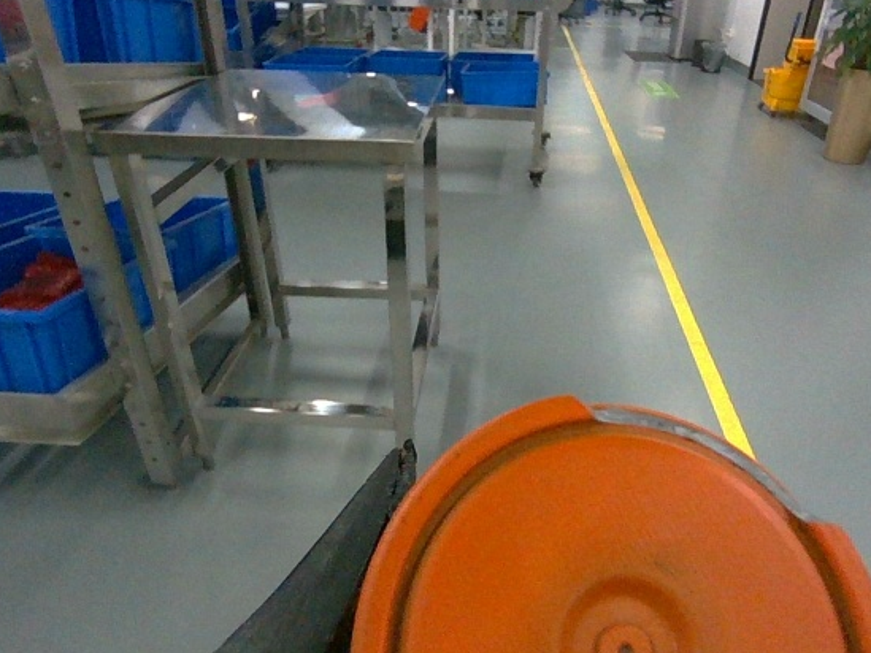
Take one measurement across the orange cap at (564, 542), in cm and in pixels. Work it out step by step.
Physical size ≈ 5.1 cm
Opposite edges: (379, 542), (851, 542)
Apparent size = 851 - 379 = 472 px
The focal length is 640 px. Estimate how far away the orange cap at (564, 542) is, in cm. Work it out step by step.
Distance from the camera = focal length × physical size / apparent size = 640 × 5.1 / 472 = 6.9 cm
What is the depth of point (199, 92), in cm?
135.2
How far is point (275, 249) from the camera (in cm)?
184.4
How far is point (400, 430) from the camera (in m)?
1.397
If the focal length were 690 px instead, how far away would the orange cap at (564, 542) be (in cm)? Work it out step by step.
Distance from the camera = focal length × physical size / apparent size = 690 × 5.1 / 472 = 7.5 cm
